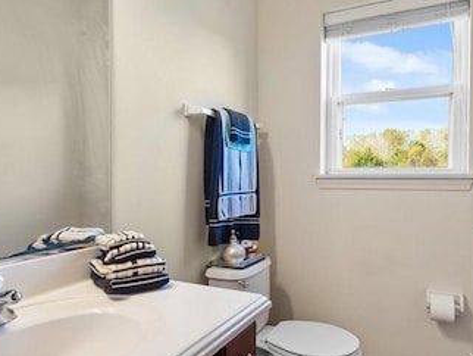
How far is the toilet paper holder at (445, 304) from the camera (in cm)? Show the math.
Opposite edges: (427, 305), (465, 305)
True size ≈ 17.6 cm
Apparent size = 465 − 427 = 38 px
Focal length ≈ 370 px
Depth = focal length × true size / apparent size = 370 × 17.6 / 38 = 171.4 cm
